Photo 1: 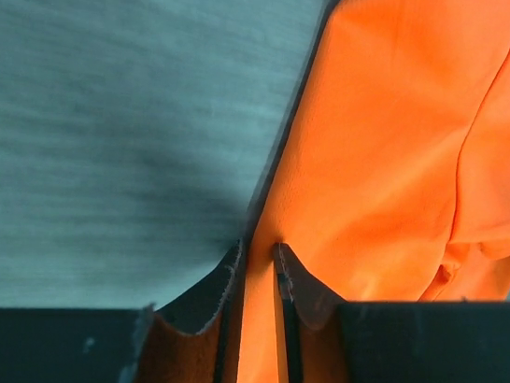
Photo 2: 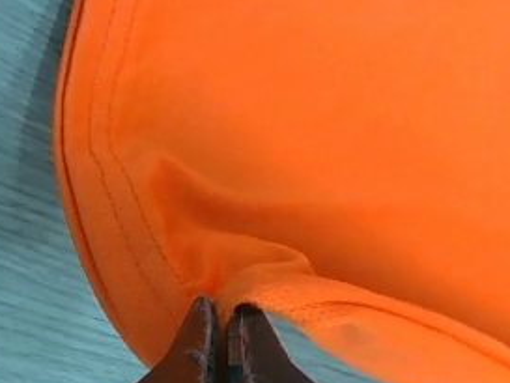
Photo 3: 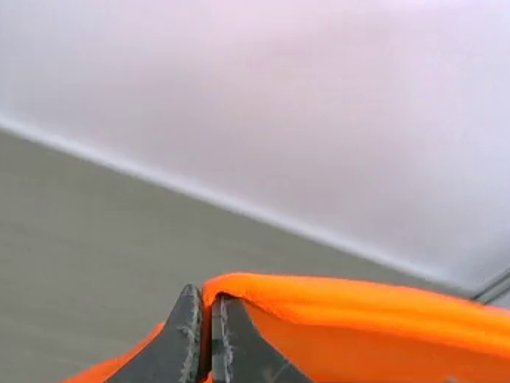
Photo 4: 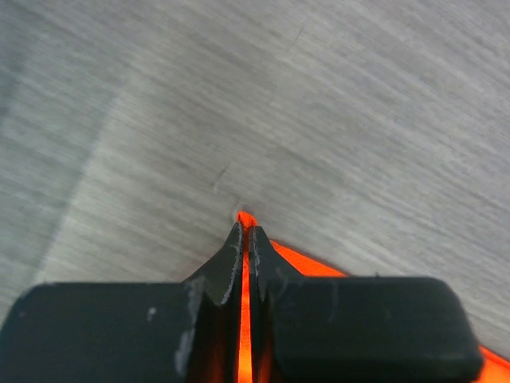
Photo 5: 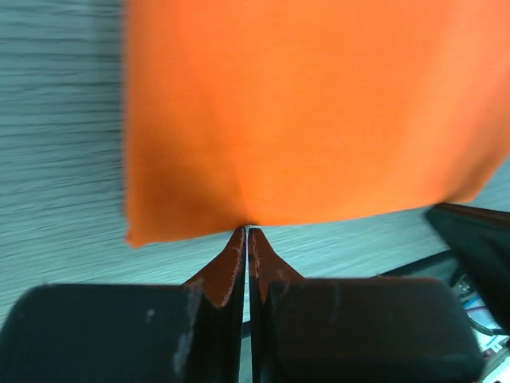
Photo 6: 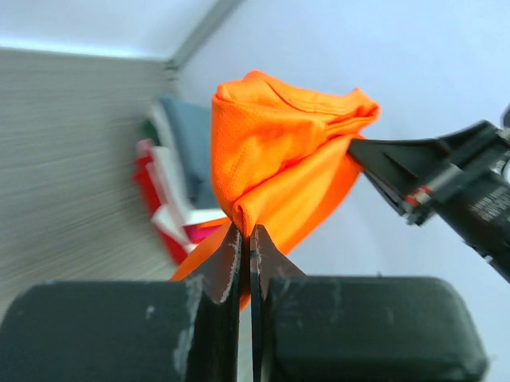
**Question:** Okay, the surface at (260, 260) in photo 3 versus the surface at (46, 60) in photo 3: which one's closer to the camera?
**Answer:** The surface at (46, 60) in photo 3

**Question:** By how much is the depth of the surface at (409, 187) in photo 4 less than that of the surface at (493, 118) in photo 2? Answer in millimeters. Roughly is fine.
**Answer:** 115 mm

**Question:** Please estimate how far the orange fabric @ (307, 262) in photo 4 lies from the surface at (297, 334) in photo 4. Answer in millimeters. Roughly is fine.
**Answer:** 134 mm

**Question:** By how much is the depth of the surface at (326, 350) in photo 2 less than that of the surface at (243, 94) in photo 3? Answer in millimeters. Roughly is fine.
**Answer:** 563 mm

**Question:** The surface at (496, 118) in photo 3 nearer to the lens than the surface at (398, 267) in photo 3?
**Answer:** Yes

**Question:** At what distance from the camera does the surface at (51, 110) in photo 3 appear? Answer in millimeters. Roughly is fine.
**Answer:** 805 mm

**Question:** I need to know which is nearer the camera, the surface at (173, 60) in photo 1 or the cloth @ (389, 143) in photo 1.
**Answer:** The surface at (173, 60) in photo 1

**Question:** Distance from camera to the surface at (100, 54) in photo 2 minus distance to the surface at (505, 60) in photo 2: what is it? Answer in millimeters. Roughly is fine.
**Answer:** -83 mm

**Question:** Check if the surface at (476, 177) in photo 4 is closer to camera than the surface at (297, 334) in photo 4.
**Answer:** No

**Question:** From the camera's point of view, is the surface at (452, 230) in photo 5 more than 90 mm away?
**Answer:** Yes

